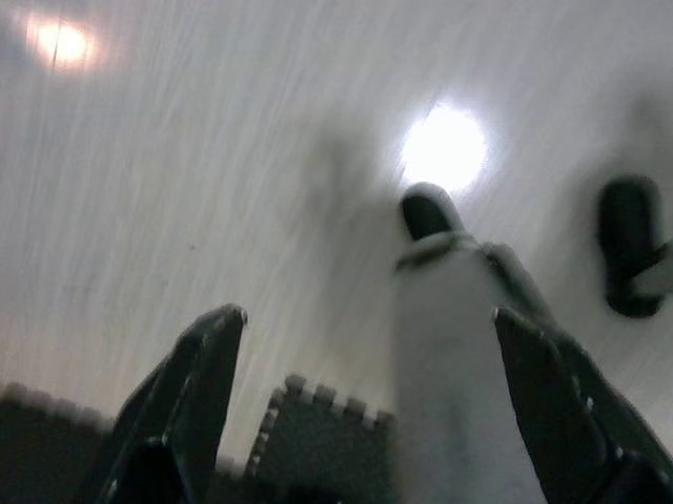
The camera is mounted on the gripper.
sensor-to-surface at (293, 179) distance (cm): 61.7
sensor-to-surface at (346, 147) distance (cm): 59.2
sensor-to-surface at (172, 24) distance (cm): 60.9
sensor-to-surface at (548, 478) distance (cm): 8.4
sensor-to-surface at (378, 225) distance (cm): 62.0
sensor-to-surface at (23, 171) distance (cm): 72.1
lens-to-surface at (123, 163) distance (cm): 67.3
the surface at (23, 171) to the surface at (172, 24) dist (cm): 36.8
